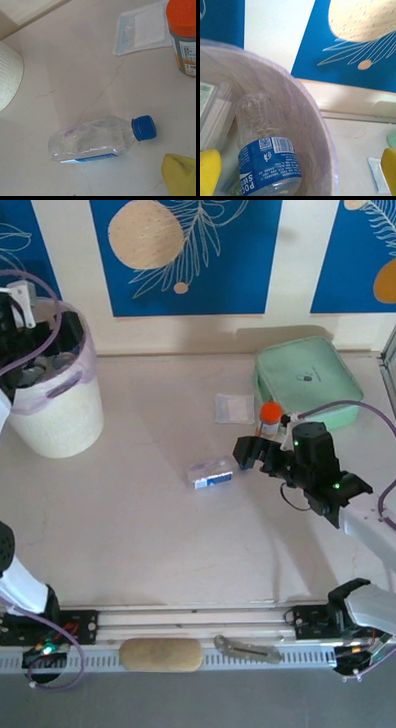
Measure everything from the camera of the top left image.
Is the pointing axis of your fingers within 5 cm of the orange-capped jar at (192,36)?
Nope

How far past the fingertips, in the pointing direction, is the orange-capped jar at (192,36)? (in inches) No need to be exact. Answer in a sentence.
The gripper's remaining advance to be level with the orange-capped jar at (192,36) is 4 in.

